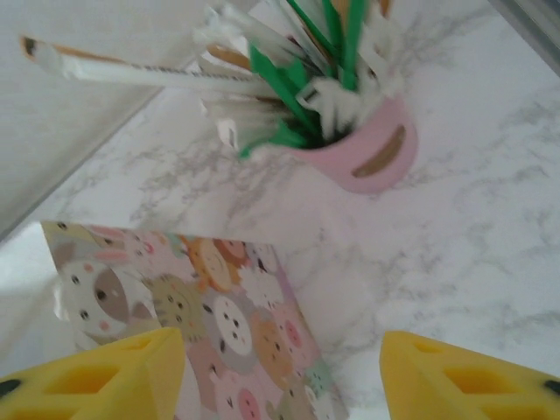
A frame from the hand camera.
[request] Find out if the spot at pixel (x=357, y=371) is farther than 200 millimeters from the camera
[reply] yep
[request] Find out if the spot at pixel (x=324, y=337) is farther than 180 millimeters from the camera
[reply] yep
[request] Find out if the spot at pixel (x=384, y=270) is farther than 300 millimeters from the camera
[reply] yep
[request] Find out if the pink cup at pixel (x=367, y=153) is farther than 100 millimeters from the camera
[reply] yep
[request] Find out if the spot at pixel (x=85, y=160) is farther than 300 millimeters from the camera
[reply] yep
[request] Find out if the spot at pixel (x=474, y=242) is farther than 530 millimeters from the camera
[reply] nope
